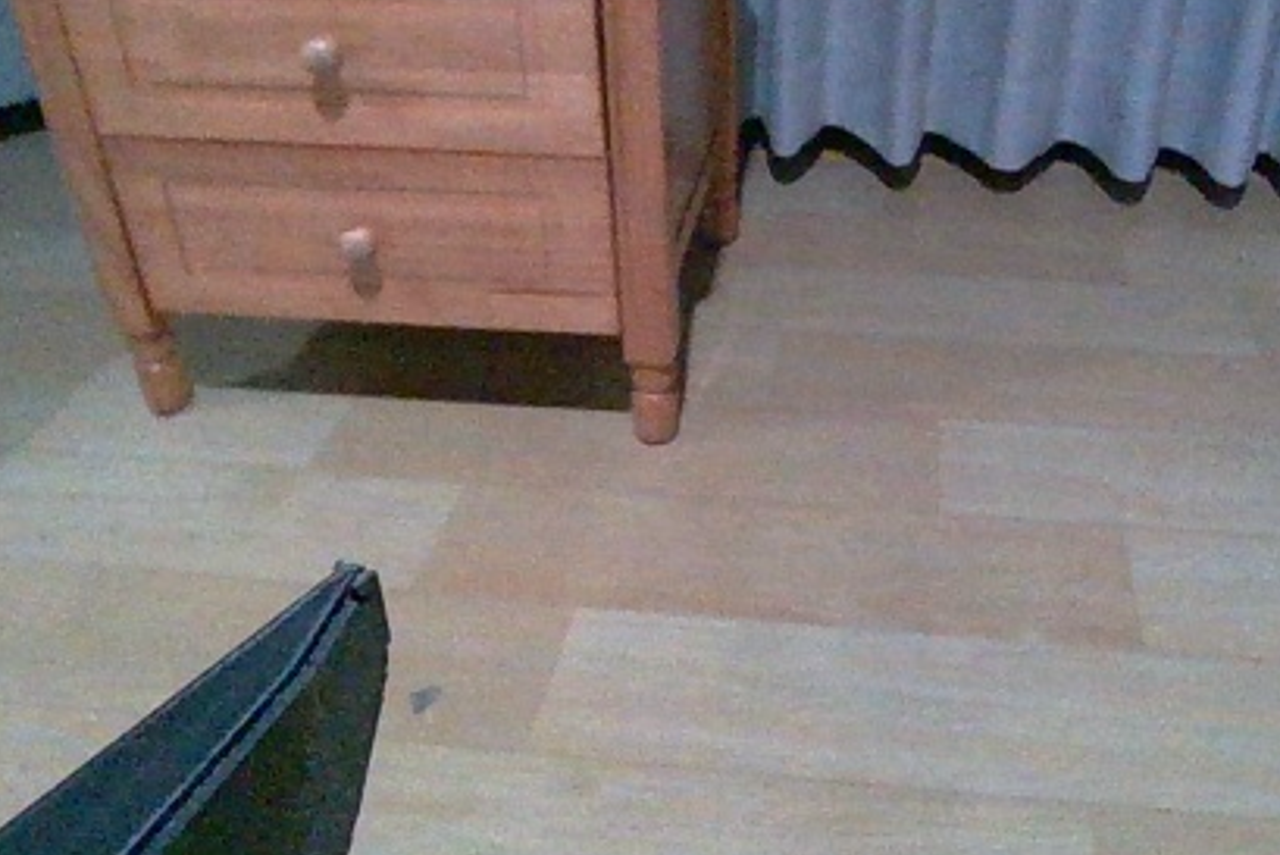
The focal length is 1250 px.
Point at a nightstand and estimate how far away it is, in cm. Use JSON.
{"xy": [377, 7], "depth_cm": 80.2}
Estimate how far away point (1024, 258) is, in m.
1.253
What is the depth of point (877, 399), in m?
1.053
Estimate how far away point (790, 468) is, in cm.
97.7
